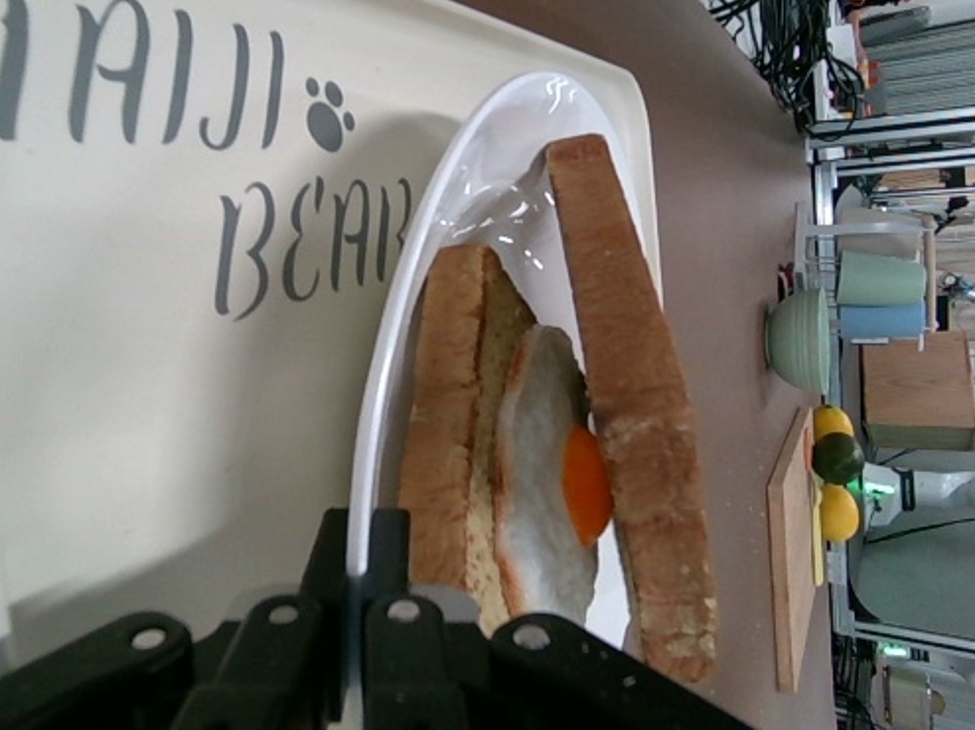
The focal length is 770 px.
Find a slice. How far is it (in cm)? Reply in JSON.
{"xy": [644, 415], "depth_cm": 16.0}
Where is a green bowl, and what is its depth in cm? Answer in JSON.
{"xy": [796, 326], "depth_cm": 84.1}
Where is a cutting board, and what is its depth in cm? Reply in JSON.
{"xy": [792, 488], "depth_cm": 89.2}
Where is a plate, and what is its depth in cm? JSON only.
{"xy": [486, 196], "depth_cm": 21.9}
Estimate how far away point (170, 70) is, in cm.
16.5
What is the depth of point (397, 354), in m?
0.185
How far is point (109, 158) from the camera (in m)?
0.151
